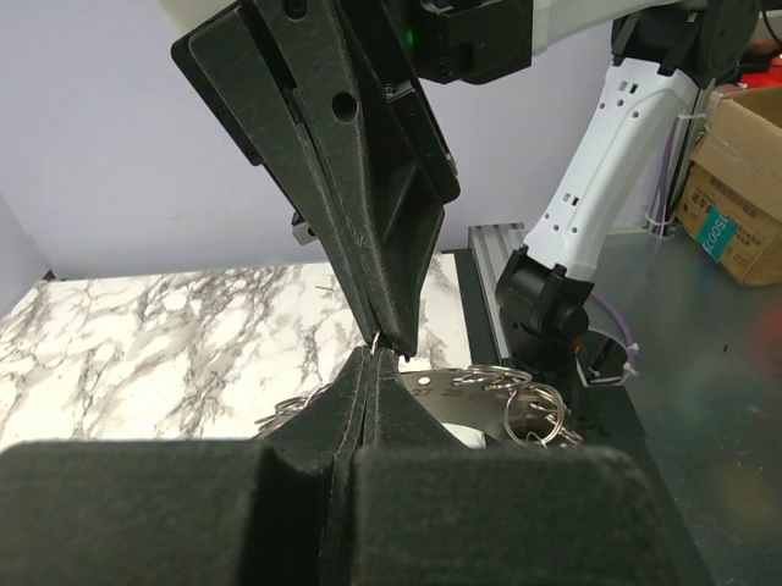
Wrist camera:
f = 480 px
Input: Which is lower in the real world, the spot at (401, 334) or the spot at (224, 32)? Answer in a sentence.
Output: The spot at (401, 334) is lower.
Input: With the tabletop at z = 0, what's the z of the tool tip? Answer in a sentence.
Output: The tips are 32.8cm up.
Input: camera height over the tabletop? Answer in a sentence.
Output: It's 43.6cm up.
